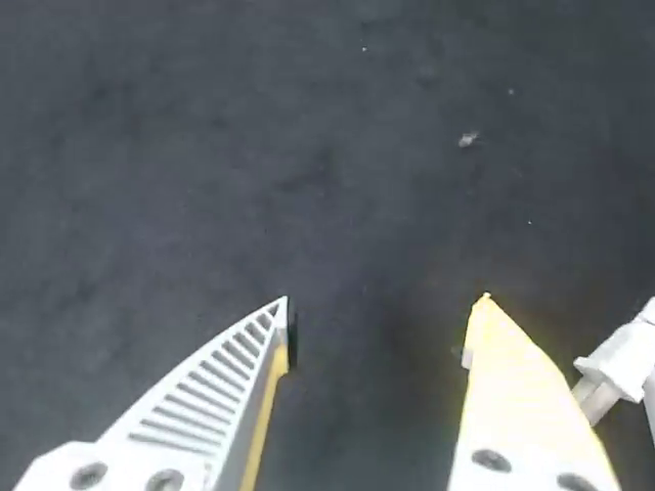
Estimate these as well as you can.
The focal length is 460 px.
In this picture, how far from the camera is the white plug at (618, 363)? Answer: 14.5 centimetres
please estimate depth for the spot at pixel (161, 464) Answer: 7.2 centimetres
Report the depth value at the spot at pixel (438, 440). Answer: 16.5 centimetres
